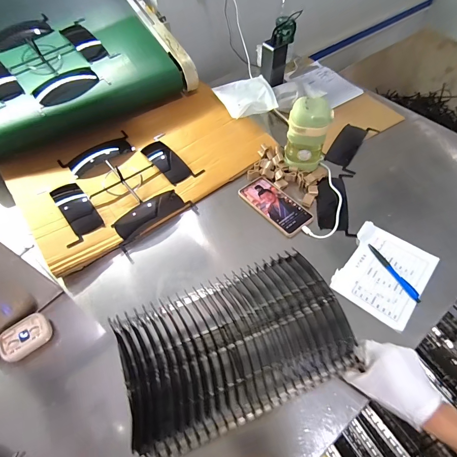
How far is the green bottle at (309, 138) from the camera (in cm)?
64.0
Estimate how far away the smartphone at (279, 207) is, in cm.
62.7
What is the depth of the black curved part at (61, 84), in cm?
71.1
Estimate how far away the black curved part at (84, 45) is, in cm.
76.8
